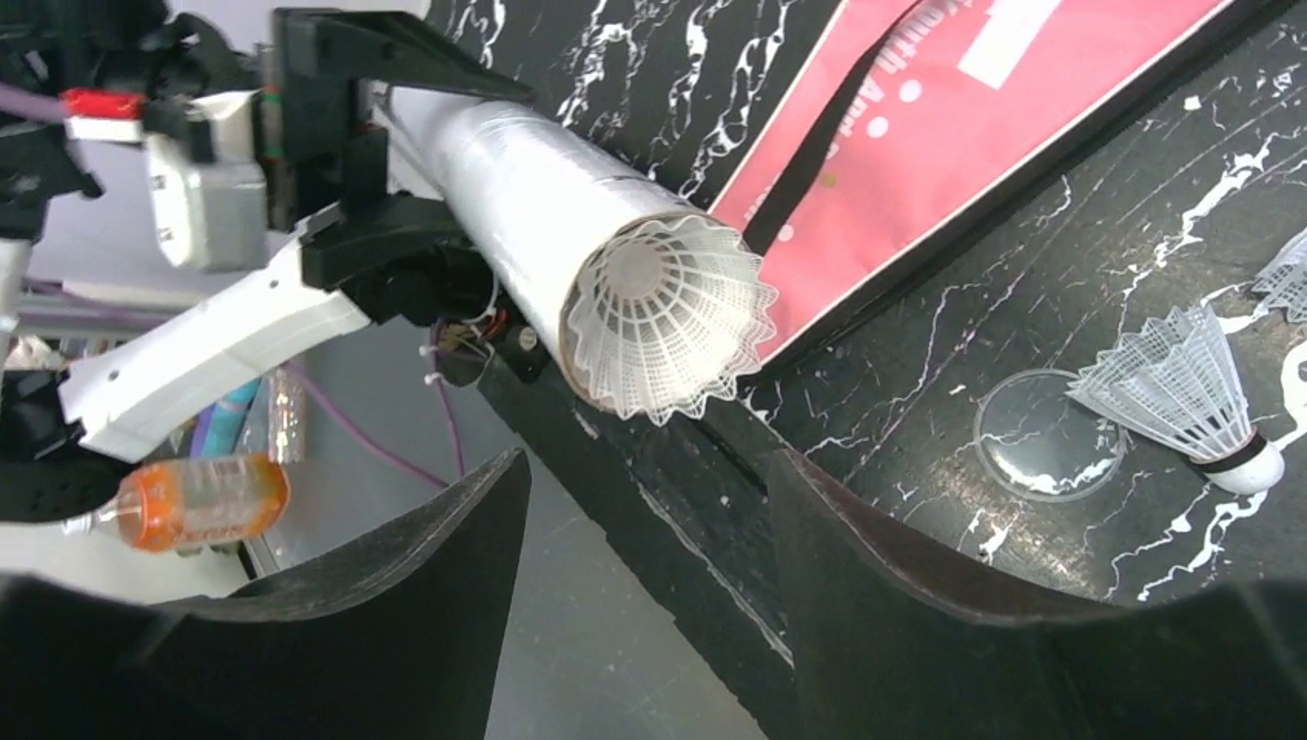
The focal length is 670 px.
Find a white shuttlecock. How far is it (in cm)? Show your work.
Position in the image: (1159, 384)
Edge pixels: (1167, 444), (1228, 344)
Span in pixels = sqrt((1228 - 1167)^2 + (444 - 344)^2) = 117 px
Actual span ≈ 5.0 cm
Distance from the camera = focal length * actual span / span in pixels = 670 * 5.0 / 117 = 28.6 cm
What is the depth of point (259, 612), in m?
0.06
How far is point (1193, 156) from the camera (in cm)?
30.1
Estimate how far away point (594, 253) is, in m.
0.21
